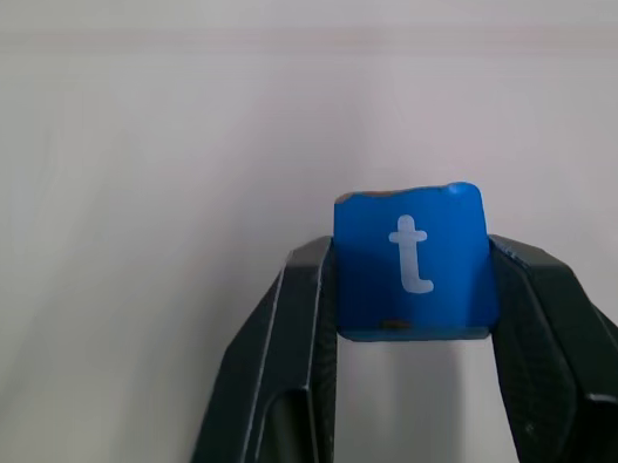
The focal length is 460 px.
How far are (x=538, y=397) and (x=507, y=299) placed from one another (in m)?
0.019

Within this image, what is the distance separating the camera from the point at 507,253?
0.270ft

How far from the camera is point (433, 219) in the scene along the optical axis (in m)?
0.095

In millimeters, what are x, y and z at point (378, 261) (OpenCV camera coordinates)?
(14, 6, 94)

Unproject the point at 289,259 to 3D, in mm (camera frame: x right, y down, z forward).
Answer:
(-4, 5, 86)

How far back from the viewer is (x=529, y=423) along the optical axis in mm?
69

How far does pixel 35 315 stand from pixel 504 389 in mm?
132

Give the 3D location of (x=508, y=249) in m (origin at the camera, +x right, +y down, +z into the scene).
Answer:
(0.037, 0.003, 0.085)

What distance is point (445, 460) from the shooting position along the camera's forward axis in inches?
3.94

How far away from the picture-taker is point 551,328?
63 millimetres

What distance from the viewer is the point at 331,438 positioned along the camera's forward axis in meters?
0.071

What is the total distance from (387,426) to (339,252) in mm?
42

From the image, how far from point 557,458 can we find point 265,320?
0.147ft

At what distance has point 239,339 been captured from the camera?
0.068 m

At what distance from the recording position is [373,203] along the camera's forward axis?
0.327ft

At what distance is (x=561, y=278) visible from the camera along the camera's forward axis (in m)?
0.071
